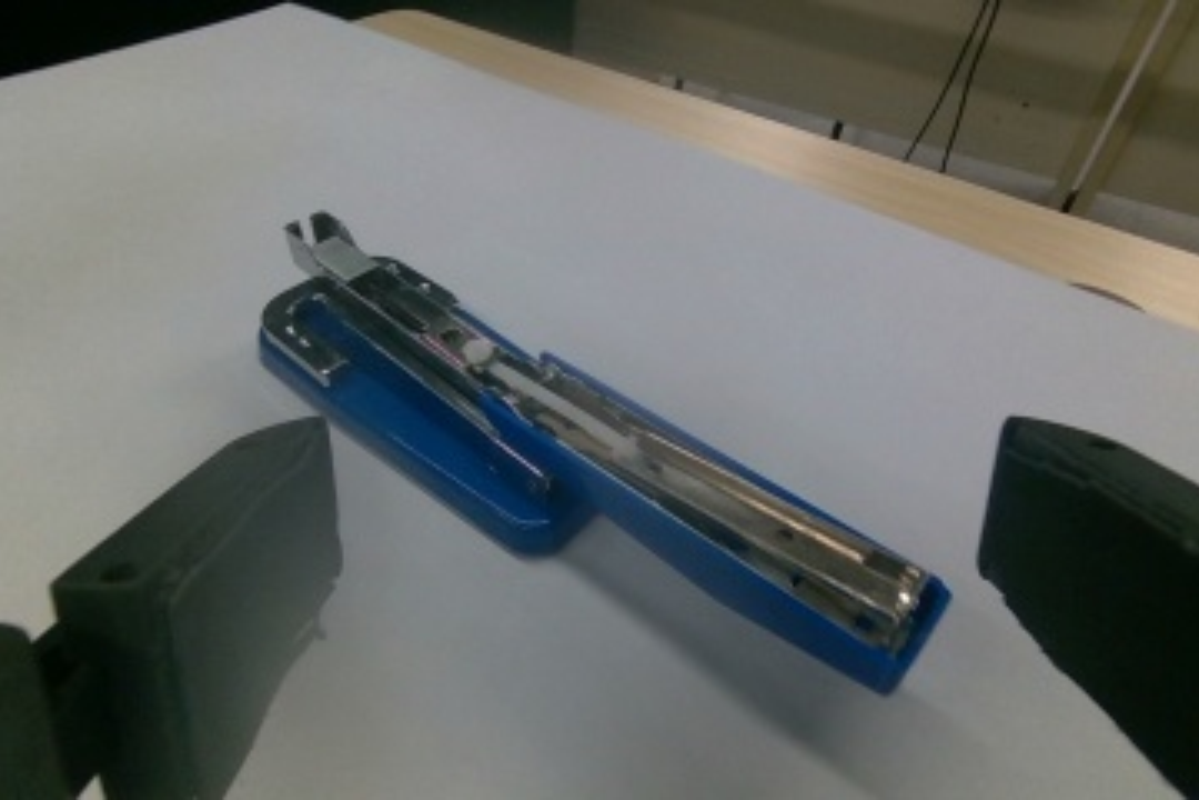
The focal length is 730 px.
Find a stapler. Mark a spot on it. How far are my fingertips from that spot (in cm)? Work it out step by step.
Where the fingertips would meet: at (649, 441), depth ~ 11.2 cm
Stapler: at (587, 485), depth ~ 17.2 cm
Ahead = object depth - fingertip depth = 17.2 - 11.2 = 6.0 cm
Right of the fingertips ~ -1.0 cm
Down from the fingertips ~ 1.4 cm
Total distance = sqrt(ahead**2 + right**2 + down**2) = sqrt(6.0**2 + (-1.0)**2 + 1.4**2) = 6.2 cm
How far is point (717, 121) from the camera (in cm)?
43.5
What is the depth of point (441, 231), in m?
0.300
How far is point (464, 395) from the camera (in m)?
0.198
